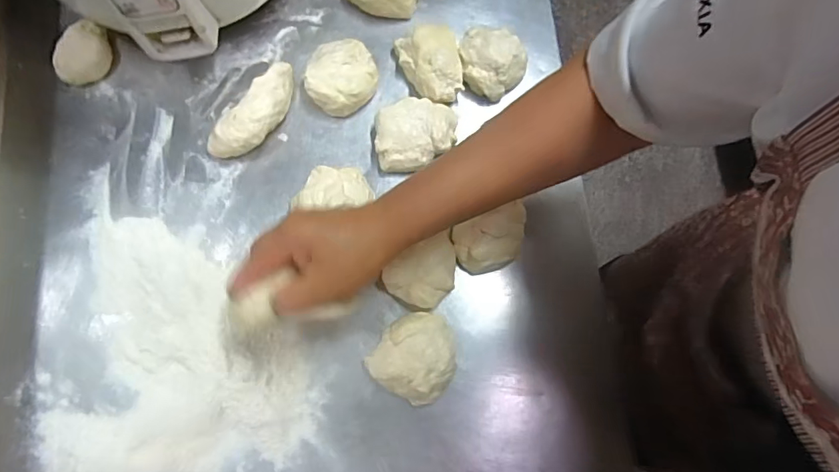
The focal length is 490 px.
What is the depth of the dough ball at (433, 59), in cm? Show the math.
Opposite edges: (434, 24), (434, 102)
Real size: about 8.2 cm
Size in pixels = 102 - 24 = 78 px
Distance from the camera = focal length * real size / size in pixels = 490 * 8.2 / 78 = 51.5 cm
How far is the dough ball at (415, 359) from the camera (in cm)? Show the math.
Opposite edges: (444, 318), (390, 392)
Real size: about 8.4 cm
Size in pixels = sqrt((444 - 390)^2 + (392 - 318)^2) = 92 px
Distance from the camera = focal length * real size / size in pixels = 490 * 8.4 / 92 = 44.7 cm
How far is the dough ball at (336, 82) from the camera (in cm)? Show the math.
Opposite edges: (343, 39), (342, 117)
Real size: about 8.2 cm
Size in pixels = sqrt((343 - 342)^2 + (117 - 39)^2) = 78 px
Distance from the camera = focal length * real size / size in pixels = 490 * 8.2 / 78 = 51.5 cm
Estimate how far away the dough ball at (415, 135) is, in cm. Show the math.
Opposite edges: (373, 138), (456, 138)
Real size: about 8.5 cm
Size in pixels = 456 - 373 = 83 px
Distance from the camera = focal length * real size / size in pixels = 490 * 8.5 / 83 = 50.2 cm
